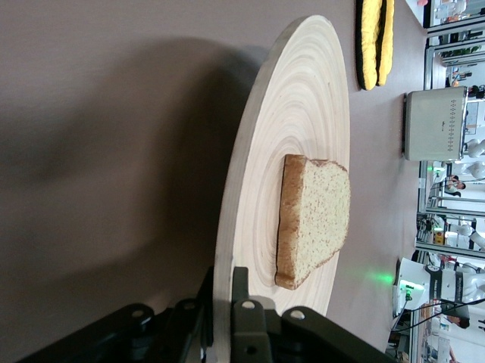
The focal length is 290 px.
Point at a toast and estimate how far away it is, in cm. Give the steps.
Location: (314, 219)
Opposite edges: (309, 276), (318, 160)
Span in the image = sqrt((318 - 309)^2 + (276 - 160)^2) = 116 px
Actual span ≈ 10.4 cm
Distance = focal length * actual span / span in the image = 290 * 10.4 / 116 = 26.0 cm
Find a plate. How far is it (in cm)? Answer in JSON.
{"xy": [303, 98], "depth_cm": 23.7}
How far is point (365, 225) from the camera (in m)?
0.648
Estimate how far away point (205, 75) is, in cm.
21.3
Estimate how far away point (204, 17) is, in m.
0.208
